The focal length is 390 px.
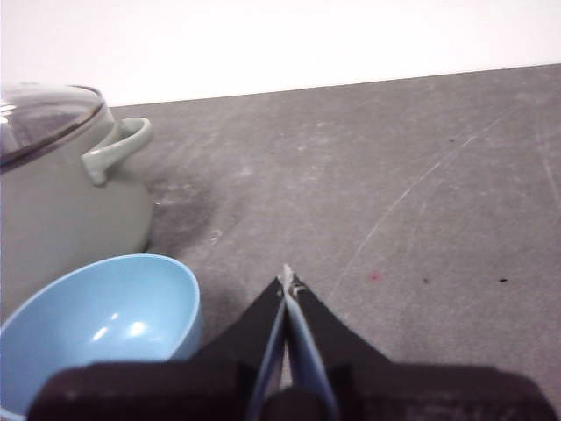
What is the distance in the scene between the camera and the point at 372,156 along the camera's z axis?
0.478 m

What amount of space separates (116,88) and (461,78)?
0.666m

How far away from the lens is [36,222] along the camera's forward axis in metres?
0.256

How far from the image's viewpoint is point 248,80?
0.768 meters

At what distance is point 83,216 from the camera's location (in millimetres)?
282

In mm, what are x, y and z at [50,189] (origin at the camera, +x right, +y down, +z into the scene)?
(-155, -13, 260)

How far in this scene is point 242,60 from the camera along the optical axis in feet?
2.459

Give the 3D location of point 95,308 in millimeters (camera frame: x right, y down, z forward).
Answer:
(-133, 69, 276)

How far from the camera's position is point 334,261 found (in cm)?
32.9

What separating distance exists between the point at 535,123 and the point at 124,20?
2.303 feet

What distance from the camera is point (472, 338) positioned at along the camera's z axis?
249 millimetres

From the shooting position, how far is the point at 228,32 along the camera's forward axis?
2.374 feet

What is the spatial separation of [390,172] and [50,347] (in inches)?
13.79

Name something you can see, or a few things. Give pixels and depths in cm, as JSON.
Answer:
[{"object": "steamer", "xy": [61, 194], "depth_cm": 26.7}, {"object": "blue bowl", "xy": [101, 317], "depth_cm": 27.7}]

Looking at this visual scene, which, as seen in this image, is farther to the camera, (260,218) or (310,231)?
(260,218)

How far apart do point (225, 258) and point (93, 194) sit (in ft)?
0.399

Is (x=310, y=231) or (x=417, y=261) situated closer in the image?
(x=417, y=261)

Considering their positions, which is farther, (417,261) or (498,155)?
(498,155)
